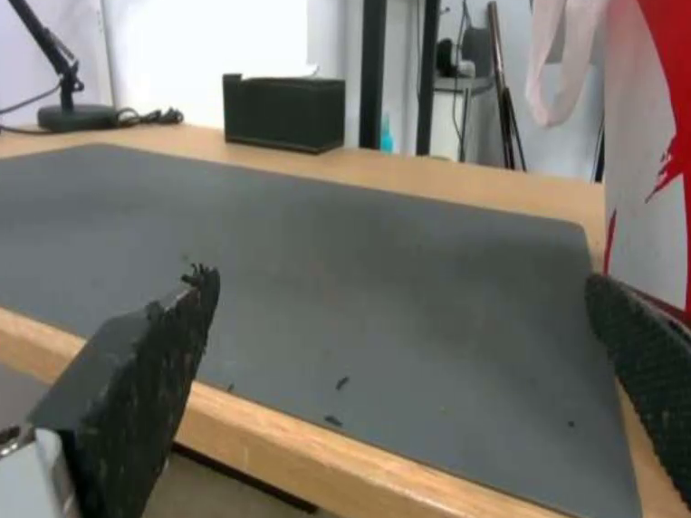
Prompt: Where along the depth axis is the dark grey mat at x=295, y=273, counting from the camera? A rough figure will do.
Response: 398 mm

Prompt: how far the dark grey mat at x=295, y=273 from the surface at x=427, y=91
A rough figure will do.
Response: 1272 mm

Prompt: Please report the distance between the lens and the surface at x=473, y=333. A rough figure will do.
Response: 317 mm

